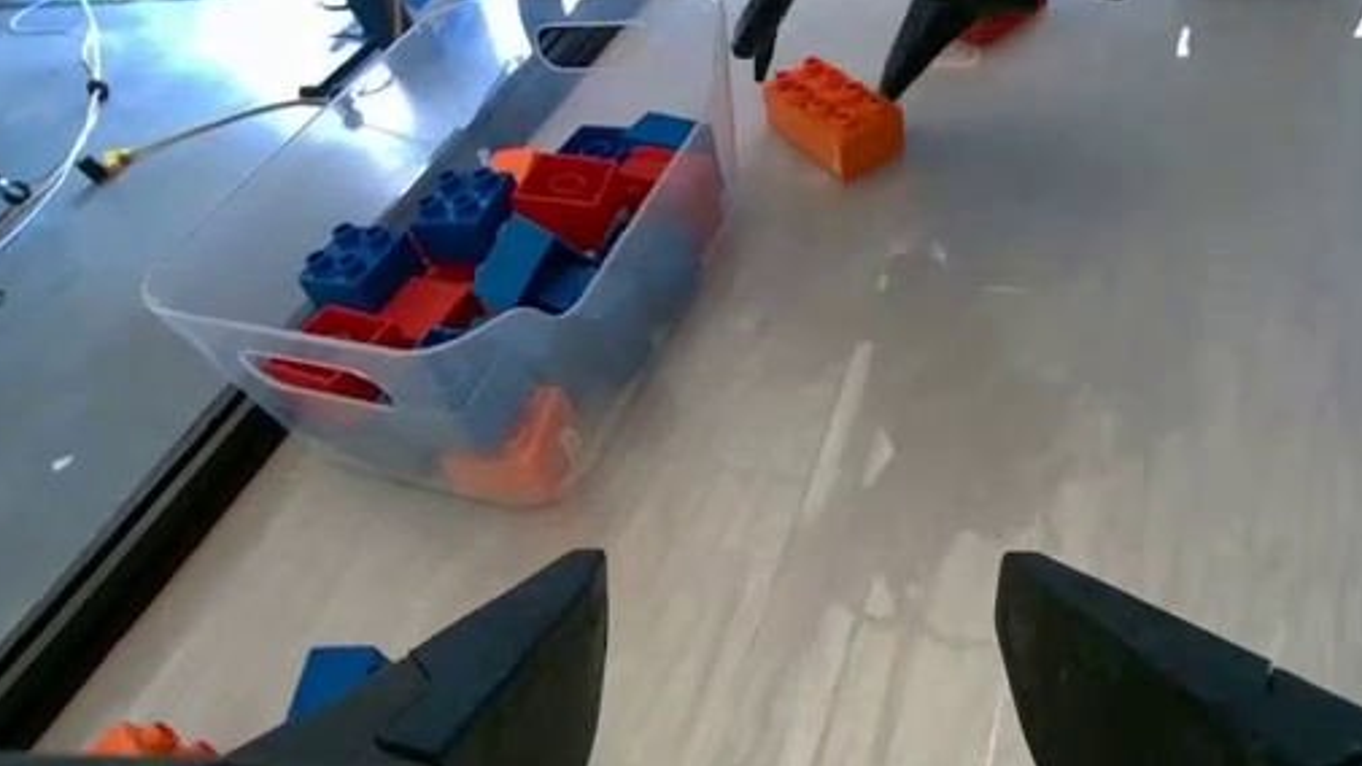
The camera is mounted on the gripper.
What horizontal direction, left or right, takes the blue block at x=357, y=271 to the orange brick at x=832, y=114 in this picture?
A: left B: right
B
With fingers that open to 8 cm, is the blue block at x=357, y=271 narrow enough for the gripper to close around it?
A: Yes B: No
A
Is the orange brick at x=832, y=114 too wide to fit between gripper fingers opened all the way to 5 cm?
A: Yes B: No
B
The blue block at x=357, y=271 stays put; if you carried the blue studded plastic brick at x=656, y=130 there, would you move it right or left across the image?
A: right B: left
B
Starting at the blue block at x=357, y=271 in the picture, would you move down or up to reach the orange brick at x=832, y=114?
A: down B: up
B
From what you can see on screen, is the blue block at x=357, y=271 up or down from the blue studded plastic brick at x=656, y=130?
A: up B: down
B
